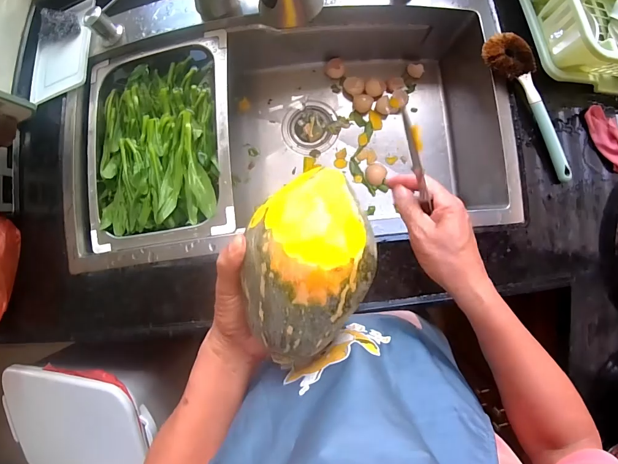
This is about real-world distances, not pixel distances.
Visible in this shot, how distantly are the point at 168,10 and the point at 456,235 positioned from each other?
22.93 inches

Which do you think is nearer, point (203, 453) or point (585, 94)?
point (203, 453)

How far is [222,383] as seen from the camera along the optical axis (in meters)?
0.359

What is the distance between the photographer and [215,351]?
1.179 feet

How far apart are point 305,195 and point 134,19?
530 mm

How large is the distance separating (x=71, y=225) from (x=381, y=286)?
51.6cm

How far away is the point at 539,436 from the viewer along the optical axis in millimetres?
293

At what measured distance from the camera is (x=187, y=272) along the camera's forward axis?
545mm

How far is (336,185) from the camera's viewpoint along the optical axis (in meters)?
0.311

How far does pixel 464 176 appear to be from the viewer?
0.749 metres

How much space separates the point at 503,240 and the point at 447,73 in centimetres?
41.7

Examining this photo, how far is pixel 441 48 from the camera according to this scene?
682 millimetres

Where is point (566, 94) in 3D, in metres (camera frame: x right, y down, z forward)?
(0.426, -0.251, 0.504)

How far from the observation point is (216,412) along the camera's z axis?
0.350m

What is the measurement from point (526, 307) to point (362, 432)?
63.6 centimetres

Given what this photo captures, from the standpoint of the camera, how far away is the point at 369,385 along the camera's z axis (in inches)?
10.39

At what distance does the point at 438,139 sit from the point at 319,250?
574 millimetres

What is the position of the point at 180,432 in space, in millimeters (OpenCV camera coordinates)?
(-142, 201, 336)

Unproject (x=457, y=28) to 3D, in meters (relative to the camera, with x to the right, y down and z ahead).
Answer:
(0.261, -0.393, 0.597)
